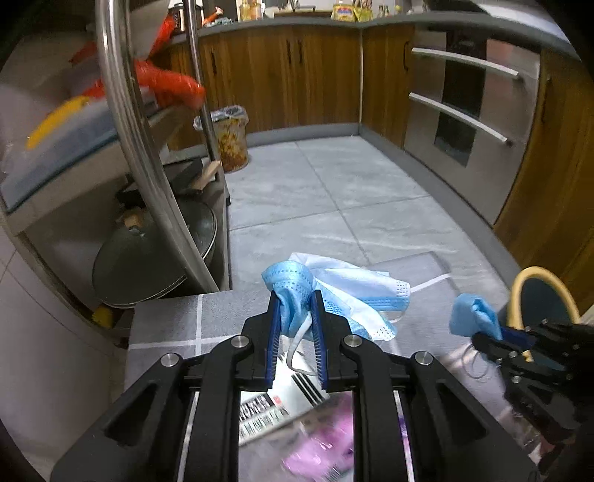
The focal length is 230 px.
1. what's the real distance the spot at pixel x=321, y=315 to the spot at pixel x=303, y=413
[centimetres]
18.3 centimetres
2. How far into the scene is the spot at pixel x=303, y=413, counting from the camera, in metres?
0.195 metres
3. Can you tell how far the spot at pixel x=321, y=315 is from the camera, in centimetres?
9.2 centimetres
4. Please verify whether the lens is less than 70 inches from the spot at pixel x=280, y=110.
yes
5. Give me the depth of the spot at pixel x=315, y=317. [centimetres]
9.5 centimetres
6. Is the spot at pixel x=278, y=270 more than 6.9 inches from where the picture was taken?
no
